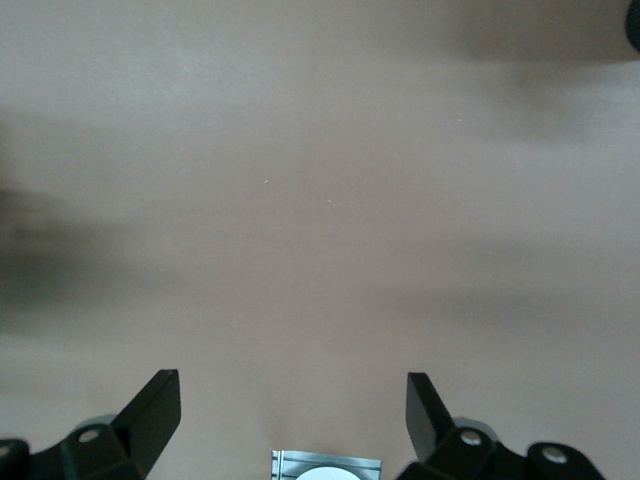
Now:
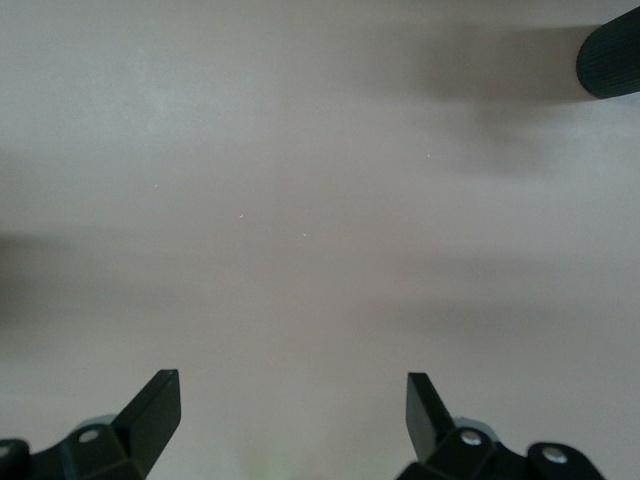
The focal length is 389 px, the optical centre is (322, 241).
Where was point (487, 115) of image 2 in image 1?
[523, 77]
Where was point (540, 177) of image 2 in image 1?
[577, 144]
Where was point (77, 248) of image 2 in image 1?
[105, 211]
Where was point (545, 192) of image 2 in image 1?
[581, 160]
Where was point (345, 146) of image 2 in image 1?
[373, 109]
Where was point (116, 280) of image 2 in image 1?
[143, 243]
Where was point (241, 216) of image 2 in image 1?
[266, 181]
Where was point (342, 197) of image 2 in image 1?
[368, 162]
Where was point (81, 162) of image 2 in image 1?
[108, 124]
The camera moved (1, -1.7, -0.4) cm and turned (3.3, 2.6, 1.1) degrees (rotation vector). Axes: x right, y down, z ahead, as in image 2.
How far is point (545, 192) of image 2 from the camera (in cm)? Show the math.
In image 1: (581, 160)
Lens distortion: small
Corrected for the turn = (581, 160) rotated by (-3.3, -2.6, -1.1) degrees = (552, 180)
Shift in y = 180 − 192 = -12 px
Pixels from centre = 180 − 241 = -61 px
Depth = (focal length × move down − pixels from centre × move ahead) / shift = (389 × (-1.7) − (-61) × (-0.4)) / (-12) = (-661.3 − 24.4) / (-12) = -685.7 / (-12) = 57.1 cm
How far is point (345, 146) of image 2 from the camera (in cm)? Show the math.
In image 1: (373, 109)
Lens distortion: small
Corrected for the turn = (373, 109) rotated by (-3.3, -2.6, -1.1) degrees = (352, 133)
Shift in y = 133 − 146 = -13 px
Pixels from centre = 133 − 241 = -108 px
Depth = (focal length × move down − pixels from centre × move ahead) / shift = (389 × (-1.7) − (-108) × (-0.4)) / (-13) = (-661.3 − 43.2) / (-13) = -704.5 / (-13) = 54.2 cm
